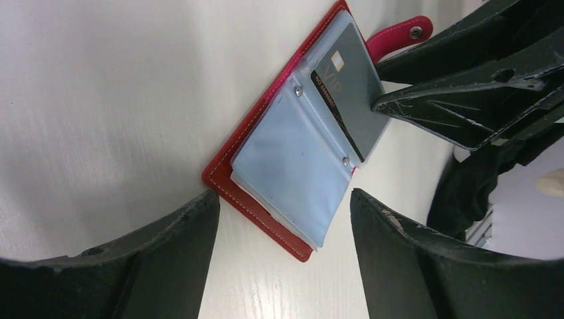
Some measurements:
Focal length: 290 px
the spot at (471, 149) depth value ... 207 mm
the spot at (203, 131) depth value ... 144 mm
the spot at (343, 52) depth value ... 189 mm
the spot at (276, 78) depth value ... 172 mm
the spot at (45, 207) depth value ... 105 mm
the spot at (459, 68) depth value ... 210 mm
